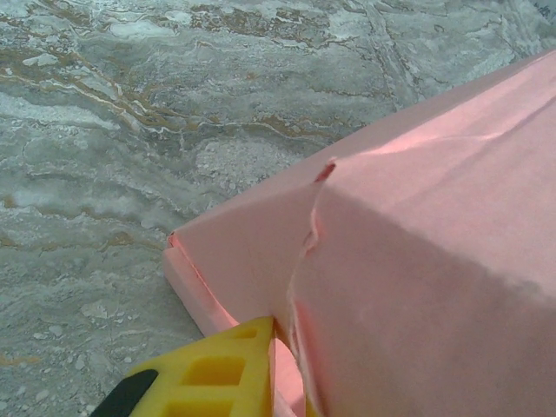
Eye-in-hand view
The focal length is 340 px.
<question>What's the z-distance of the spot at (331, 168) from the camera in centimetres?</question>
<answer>6.4cm</answer>
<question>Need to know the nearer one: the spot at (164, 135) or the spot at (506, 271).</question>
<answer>the spot at (506, 271)</answer>
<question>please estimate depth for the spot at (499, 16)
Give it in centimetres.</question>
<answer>41.3cm</answer>
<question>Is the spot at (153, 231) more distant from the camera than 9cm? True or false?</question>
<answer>true</answer>
